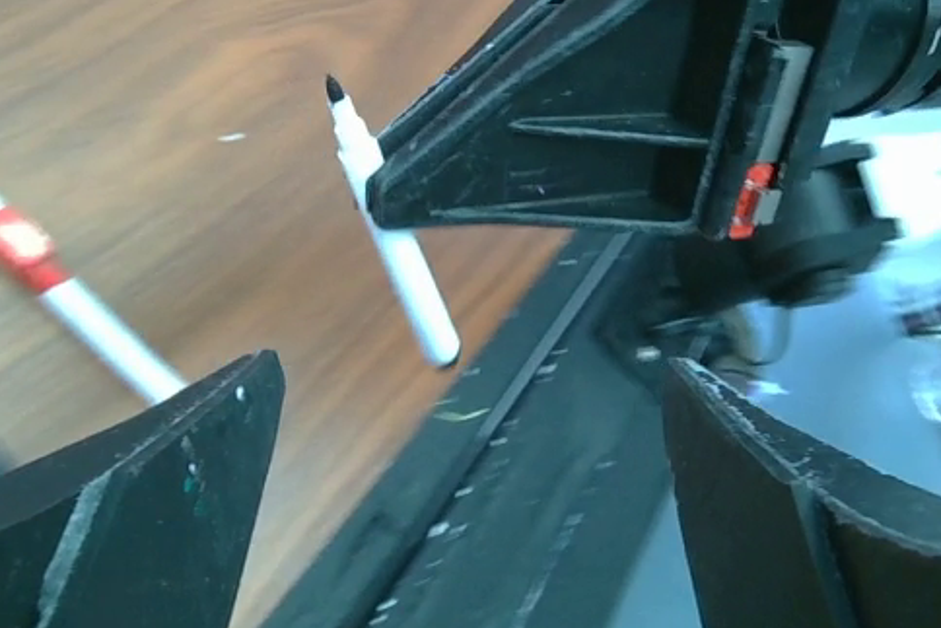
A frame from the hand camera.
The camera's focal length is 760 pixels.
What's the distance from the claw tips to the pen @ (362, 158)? 5.5 cm, roughly.
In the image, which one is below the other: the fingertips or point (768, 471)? In the image, point (768, 471) is below the fingertips.
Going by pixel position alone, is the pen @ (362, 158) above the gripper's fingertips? Yes.
